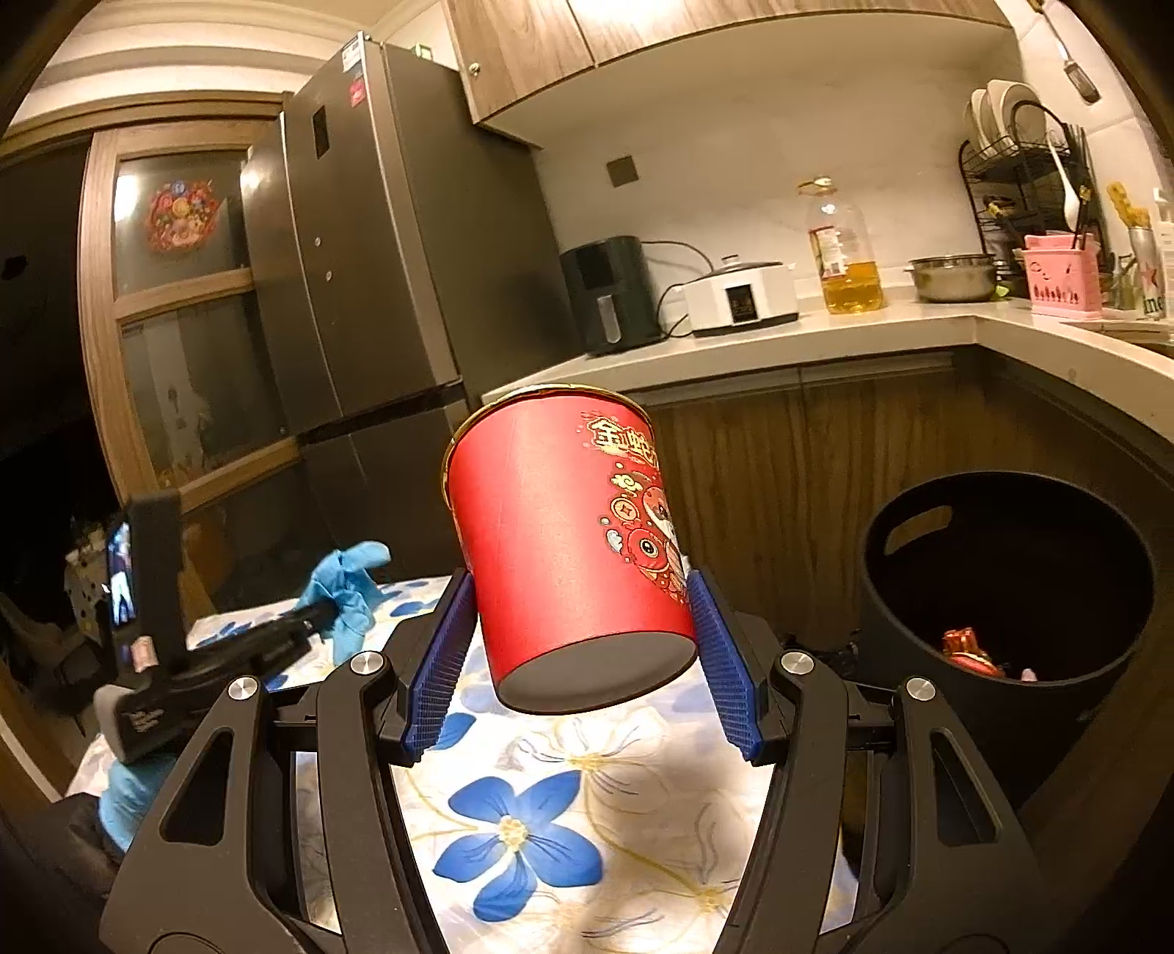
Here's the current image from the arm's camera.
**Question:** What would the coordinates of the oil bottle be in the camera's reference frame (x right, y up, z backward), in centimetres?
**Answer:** (60.4, 49.6, -80.7)

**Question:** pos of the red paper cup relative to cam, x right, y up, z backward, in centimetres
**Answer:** (-0.2, -1.8, -10.4)

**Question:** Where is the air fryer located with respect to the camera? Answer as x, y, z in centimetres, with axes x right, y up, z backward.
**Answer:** (8.1, 43.2, -106.2)

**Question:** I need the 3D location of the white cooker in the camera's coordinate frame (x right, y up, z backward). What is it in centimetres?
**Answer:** (34.5, 36.2, -86.8)

